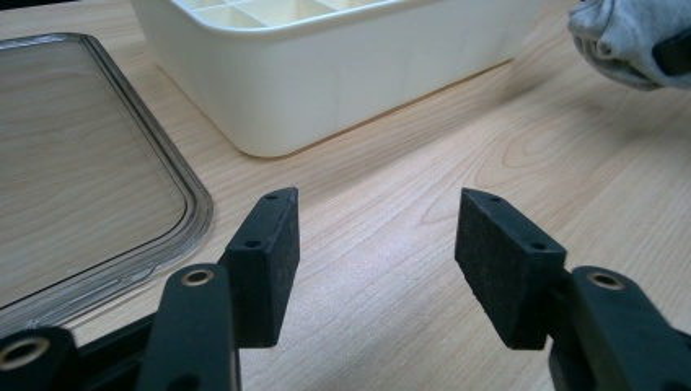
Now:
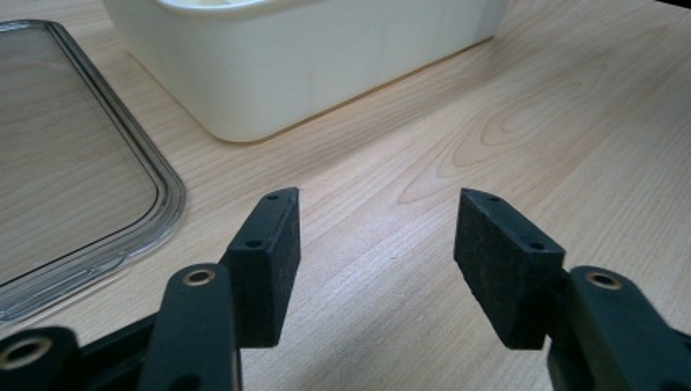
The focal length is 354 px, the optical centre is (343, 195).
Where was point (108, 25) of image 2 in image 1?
[140, 38]
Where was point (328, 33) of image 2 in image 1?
[356, 54]
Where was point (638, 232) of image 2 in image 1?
[665, 261]
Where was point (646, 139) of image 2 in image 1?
[671, 165]
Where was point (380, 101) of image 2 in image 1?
[402, 120]
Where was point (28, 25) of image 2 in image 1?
[65, 38]
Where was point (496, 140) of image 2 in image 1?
[518, 163]
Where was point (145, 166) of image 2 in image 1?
[174, 179]
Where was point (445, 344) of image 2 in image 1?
[470, 369]
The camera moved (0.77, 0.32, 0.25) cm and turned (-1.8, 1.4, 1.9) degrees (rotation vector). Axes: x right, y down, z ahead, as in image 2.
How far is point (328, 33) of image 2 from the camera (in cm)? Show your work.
Match in image 1: (356, 54)
Lens distortion: small
With the camera's turn undone = (356, 54) rotated by (1.8, -1.4, -1.9) degrees = (343, 41)
Disparity in x = 343 - 328 = 15 px
Pixels from centre = 343 - 343 = 0 px
Depth = (focal length · move right - pixels from centre · move ahead) / disparity = (354 · 0.77 - 0 · 0.25) / 15 = (272.58 - 0) / 15 = 272.58 / 15 = 18.2 cm
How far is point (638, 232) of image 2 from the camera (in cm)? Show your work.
Match in image 1: (665, 261)
Lens distortion: small
With the camera's turn undone = (665, 261) rotated by (1.8, -1.4, -1.9) degrees = (650, 238)
Disparity in x = 650 - 638 = 12 px
Pixels from centre = 650 - 343 = 307 px
Depth = (focal length · move right - pixels from centre · move ahead) / disparity = (354 · 0.77 - 307 · 0.25) / 12 = (272.58 - 76.75) / 12 = 195.83 / 12 = 16.3 cm
